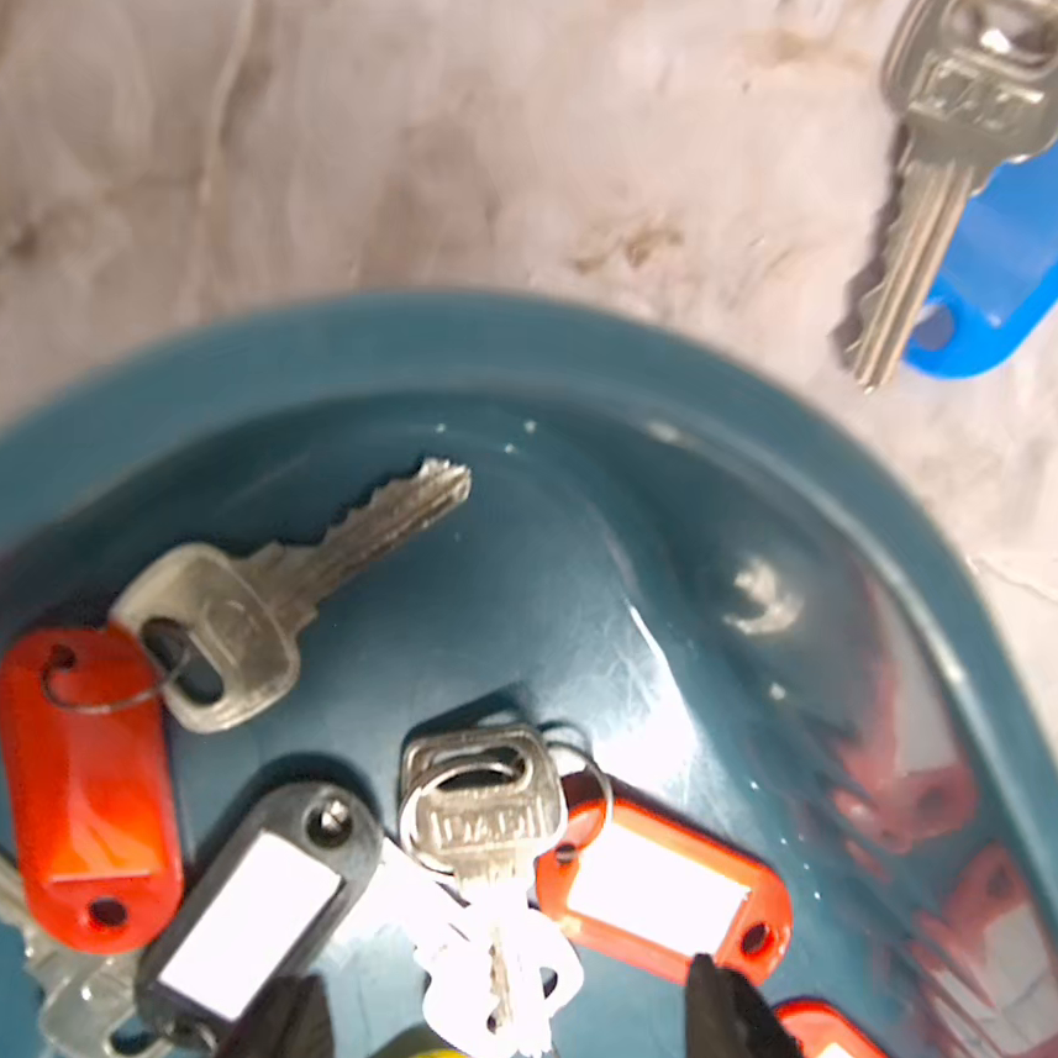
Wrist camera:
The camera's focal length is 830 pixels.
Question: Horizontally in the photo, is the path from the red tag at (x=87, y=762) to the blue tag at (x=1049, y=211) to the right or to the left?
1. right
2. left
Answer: 1. right

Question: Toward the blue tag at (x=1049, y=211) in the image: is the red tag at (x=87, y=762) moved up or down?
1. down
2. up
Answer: 2. up

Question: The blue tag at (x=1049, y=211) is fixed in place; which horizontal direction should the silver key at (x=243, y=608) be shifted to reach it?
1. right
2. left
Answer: 1. right

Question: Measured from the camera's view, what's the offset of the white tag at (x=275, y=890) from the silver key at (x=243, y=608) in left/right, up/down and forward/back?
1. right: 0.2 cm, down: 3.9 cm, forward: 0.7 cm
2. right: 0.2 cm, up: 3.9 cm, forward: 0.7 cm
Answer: 1. right: 0.2 cm, down: 3.9 cm, forward: 0.7 cm

